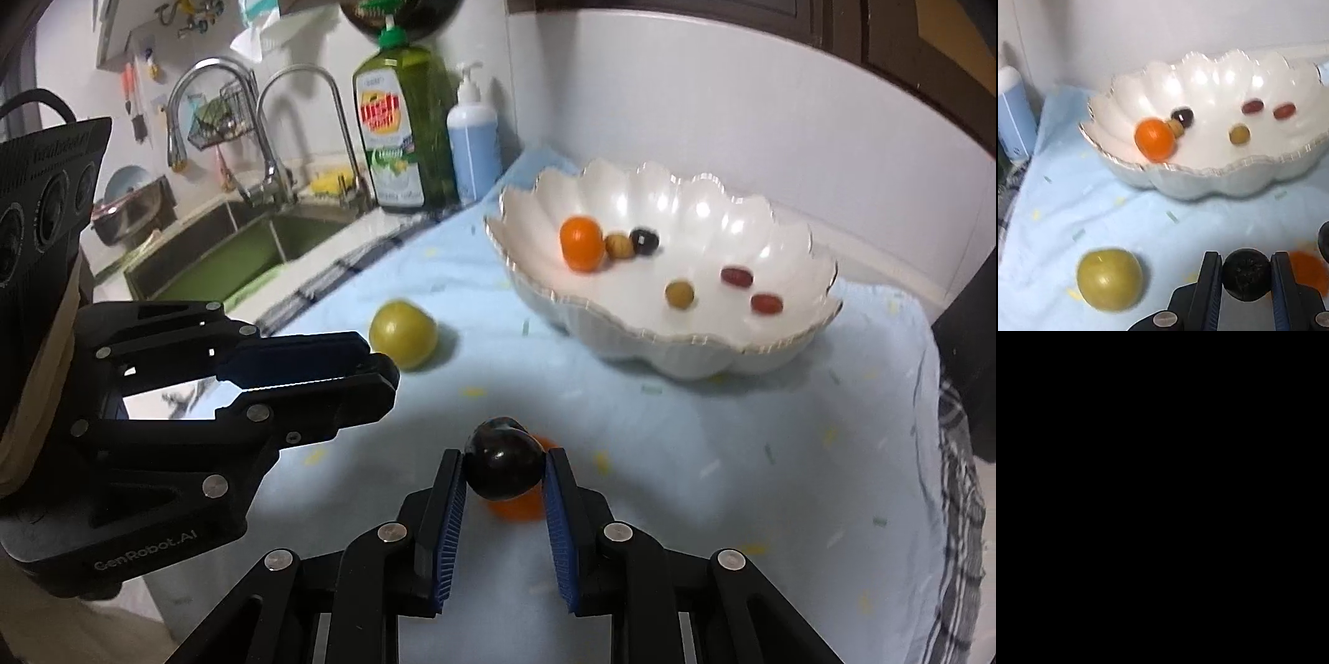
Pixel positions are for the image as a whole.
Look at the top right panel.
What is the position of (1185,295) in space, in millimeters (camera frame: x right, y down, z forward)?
(6, 43, 97)

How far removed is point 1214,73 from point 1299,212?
0.830 feet

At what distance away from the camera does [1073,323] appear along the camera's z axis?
0.677 feet

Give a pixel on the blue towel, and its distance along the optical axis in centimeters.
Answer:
[1199,223], 26.5 centimeters

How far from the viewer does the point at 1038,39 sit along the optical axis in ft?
1.275

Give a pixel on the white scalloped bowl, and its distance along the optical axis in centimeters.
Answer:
[1209,185], 23.8 centimeters

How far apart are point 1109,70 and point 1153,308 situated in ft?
1.119

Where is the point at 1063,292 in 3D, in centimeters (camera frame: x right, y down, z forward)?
(-8.7, 9.9, 23.0)

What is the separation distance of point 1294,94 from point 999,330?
0.412 metres

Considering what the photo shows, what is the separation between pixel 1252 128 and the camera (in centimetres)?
36.1

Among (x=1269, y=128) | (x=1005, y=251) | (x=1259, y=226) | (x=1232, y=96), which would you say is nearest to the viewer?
(x=1259, y=226)

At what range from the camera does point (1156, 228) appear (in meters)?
0.270

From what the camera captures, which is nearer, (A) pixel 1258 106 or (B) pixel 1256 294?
(B) pixel 1256 294

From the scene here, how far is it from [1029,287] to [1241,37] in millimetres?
437

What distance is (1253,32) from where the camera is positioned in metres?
0.446

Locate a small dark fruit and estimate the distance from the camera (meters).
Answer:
(1247, 277), 0.111 meters

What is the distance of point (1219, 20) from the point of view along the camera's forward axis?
0.427 m

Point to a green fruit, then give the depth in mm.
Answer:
(1109, 279), 194 mm

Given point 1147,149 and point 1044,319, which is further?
point 1147,149

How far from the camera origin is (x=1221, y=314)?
0.637 ft

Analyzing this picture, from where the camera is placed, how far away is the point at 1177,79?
0.430 m
